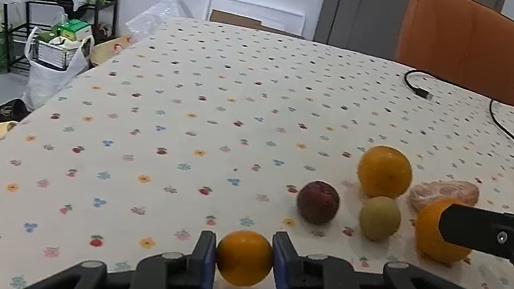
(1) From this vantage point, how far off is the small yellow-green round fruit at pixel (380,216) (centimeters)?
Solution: 20.5 centimeters, roughly.
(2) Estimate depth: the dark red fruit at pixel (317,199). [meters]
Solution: It's 0.210 meters away.
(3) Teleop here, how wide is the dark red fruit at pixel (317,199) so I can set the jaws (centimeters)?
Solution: It measures about 2.5 centimeters.
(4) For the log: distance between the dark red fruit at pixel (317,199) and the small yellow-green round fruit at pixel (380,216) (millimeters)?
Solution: It comes to 39 millimeters.
